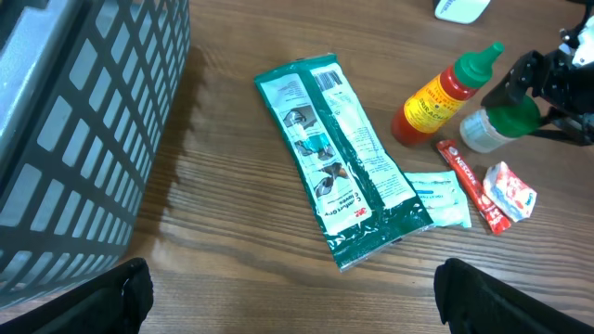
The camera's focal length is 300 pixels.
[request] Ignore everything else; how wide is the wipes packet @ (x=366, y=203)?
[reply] 0.122 m
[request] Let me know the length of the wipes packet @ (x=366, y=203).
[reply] 0.293 m
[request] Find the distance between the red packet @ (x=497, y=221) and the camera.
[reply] 0.428 m
